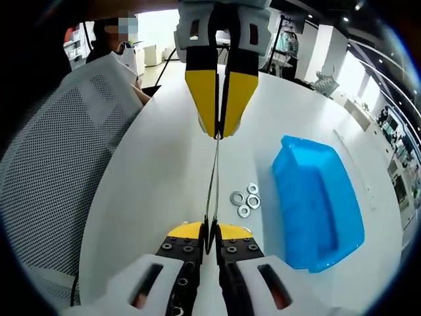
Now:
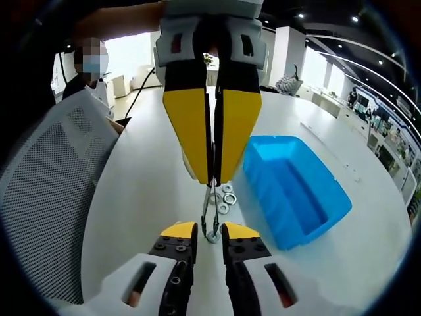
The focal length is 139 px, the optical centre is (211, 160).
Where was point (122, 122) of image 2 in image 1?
[151, 90]
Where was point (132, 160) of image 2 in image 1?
[153, 137]
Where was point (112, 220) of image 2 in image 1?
[121, 202]
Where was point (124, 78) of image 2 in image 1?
[157, 48]
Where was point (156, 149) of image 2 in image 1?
[182, 128]
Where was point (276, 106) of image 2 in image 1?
[312, 105]
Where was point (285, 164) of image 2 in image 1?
[314, 174]
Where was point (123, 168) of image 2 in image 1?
[142, 144]
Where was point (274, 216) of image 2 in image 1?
[294, 233]
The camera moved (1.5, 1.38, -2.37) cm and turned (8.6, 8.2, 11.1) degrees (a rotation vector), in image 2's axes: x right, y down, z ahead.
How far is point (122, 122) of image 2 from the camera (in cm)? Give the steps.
Same point in image 1: (151, 90)
Lens distortion: too large to triangulate
Depth by eye: about 75.4 cm
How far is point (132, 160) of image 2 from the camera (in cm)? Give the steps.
Same point in image 1: (153, 137)
Lens distortion: too large to triangulate
Depth by eye: about 22.4 cm
